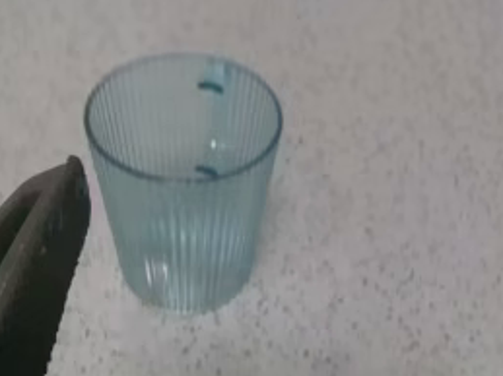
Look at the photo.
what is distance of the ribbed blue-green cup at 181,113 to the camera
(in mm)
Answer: 315 millimeters
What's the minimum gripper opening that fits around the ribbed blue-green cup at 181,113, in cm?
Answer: 7.0 centimeters
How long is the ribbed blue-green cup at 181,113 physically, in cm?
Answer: 12.6 centimeters
